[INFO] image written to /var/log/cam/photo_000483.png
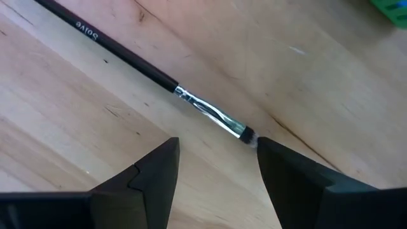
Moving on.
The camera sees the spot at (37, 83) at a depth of 10.5cm.
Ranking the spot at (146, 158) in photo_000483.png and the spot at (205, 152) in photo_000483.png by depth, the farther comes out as the spot at (205, 152) in photo_000483.png.
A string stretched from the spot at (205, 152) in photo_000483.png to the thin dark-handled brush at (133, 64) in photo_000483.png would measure 5.8cm.
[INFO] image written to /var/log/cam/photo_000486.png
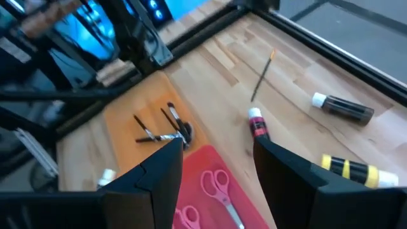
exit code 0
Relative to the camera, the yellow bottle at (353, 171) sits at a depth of 32.0cm.
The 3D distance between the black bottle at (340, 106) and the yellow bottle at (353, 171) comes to 12.0cm.
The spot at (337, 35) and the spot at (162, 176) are 190.6cm apart.
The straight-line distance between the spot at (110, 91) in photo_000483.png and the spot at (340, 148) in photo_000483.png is 12.3cm.
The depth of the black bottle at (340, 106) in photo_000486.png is 37.8cm.
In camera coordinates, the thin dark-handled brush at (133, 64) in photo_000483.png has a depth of 10.2cm.
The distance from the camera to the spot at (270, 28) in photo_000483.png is 10.1cm.
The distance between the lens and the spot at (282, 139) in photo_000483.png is 10.8cm.
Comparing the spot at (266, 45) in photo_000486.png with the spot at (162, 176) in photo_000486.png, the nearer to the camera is the spot at (162, 176) in photo_000486.png.
